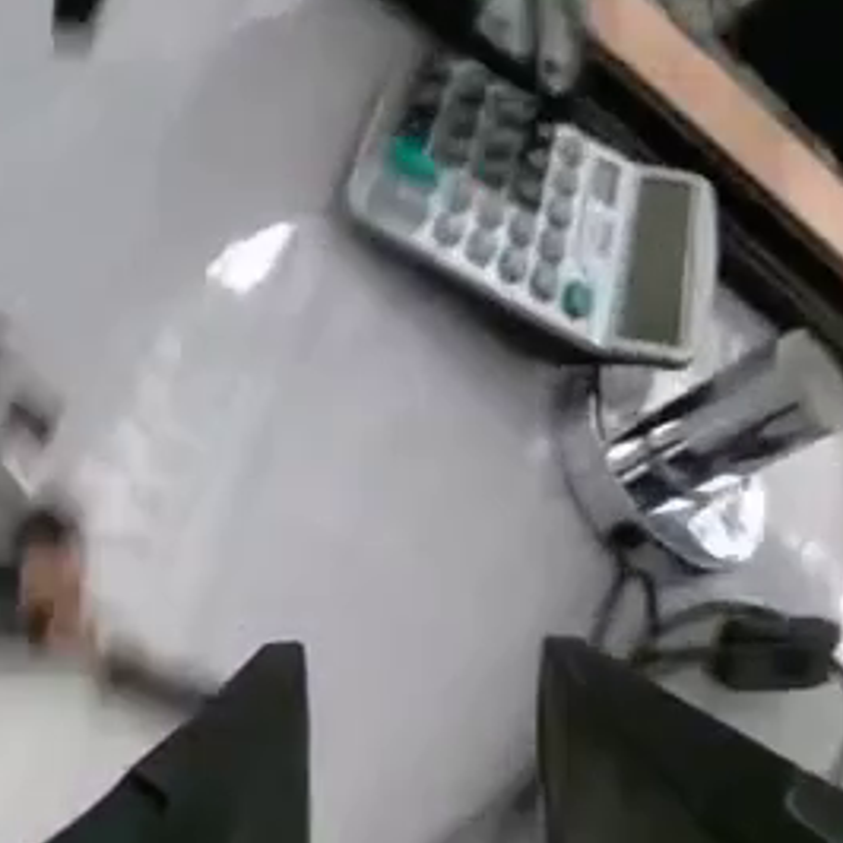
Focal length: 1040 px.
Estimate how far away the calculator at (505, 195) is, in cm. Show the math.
True span ≈ 14.6 cm
Endpoints: (369, 125), (709, 302)
Span in pixels = √((709 - 369)² + (302 - 125)²) = 383 px
Distance from the camera = focal length × true span / span in pixels = 1040 × 14.6 / 383 = 39.6 cm
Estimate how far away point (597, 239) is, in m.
0.41
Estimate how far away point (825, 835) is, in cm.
6.5
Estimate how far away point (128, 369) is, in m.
0.30
